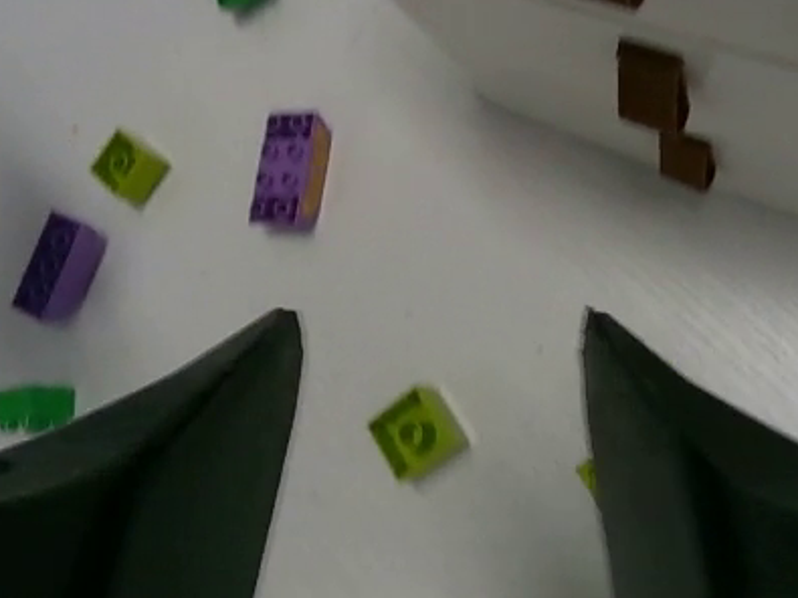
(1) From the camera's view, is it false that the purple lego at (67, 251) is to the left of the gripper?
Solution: no
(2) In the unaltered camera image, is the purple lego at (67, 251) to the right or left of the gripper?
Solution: left
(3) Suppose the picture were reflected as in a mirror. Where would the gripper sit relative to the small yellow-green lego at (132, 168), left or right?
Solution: left
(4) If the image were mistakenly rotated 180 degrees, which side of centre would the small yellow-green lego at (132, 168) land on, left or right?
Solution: right
